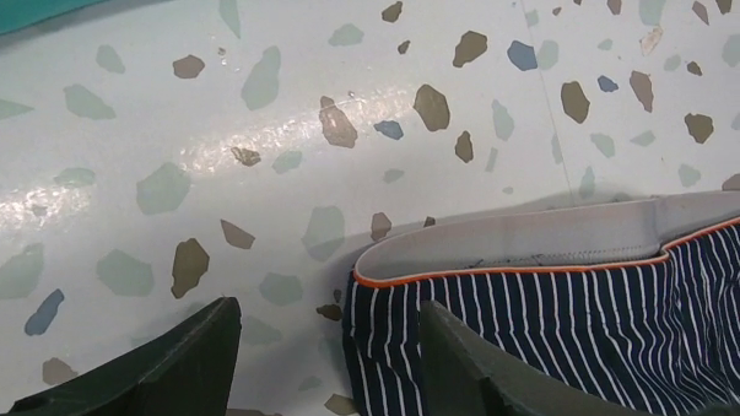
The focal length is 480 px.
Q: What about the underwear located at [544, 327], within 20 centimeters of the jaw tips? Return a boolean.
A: true
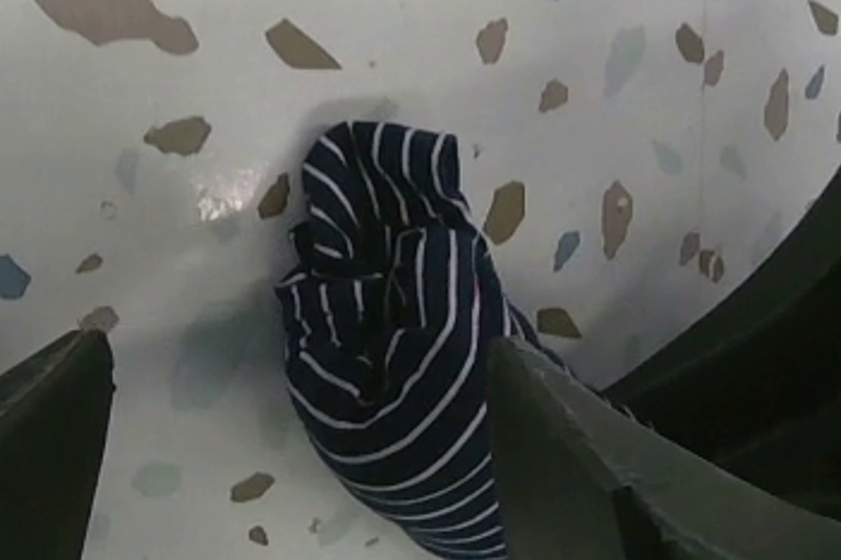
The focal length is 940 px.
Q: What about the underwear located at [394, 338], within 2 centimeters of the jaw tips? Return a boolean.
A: false
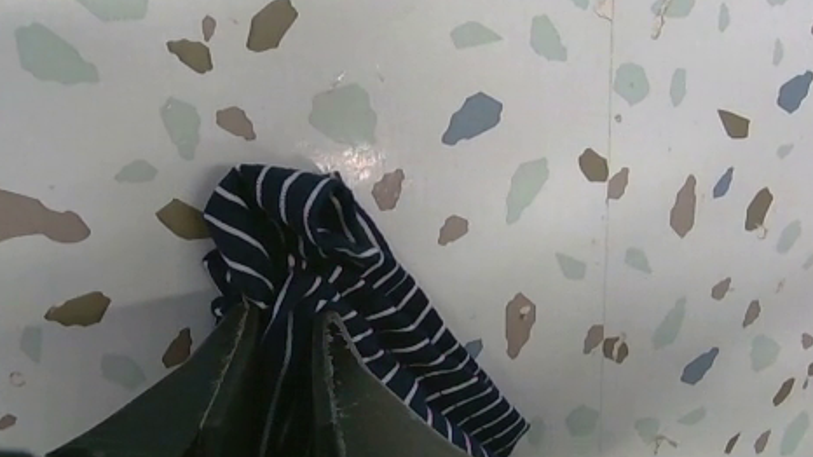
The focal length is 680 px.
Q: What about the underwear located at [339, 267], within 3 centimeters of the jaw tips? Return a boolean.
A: true
